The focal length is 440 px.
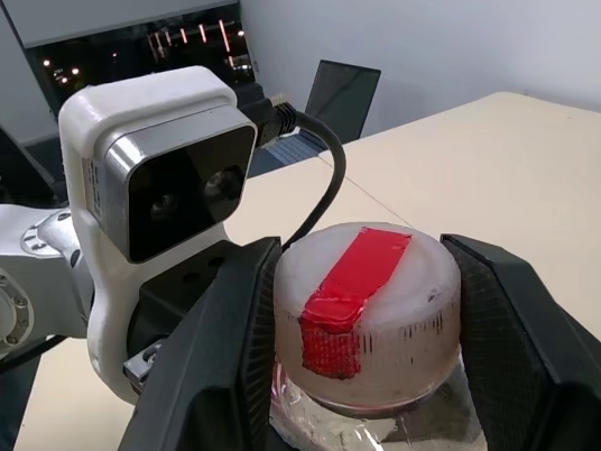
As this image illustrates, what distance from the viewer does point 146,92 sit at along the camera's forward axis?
0.116m

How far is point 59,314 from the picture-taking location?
0.656 feet

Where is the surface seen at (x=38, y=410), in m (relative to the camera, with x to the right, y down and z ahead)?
(-0.213, 0.150, 0.373)

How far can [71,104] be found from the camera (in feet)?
0.366

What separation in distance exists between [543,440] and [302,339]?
39 millimetres

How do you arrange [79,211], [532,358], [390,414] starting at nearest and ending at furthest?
[532,358] → [390,414] → [79,211]

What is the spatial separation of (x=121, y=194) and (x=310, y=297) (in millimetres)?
59

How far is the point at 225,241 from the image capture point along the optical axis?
0.550 feet

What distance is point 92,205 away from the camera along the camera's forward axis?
4.97 inches

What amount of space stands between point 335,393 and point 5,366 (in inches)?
8.37

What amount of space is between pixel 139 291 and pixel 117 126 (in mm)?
61

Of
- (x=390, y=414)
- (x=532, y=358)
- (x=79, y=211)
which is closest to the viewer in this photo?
(x=532, y=358)

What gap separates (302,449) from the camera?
10.7 cm

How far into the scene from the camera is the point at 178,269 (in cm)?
15.4

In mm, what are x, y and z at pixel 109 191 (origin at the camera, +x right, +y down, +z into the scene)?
(-49, -9, 114)

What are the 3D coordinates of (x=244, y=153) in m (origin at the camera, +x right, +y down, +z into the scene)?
(-0.016, -0.021, 0.131)

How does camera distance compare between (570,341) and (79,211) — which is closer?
(570,341)

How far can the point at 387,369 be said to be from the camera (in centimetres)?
7.7

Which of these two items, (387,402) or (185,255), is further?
(185,255)

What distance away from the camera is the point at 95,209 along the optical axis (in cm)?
12.6

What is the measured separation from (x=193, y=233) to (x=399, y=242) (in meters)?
0.077

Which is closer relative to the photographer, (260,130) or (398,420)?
(398,420)
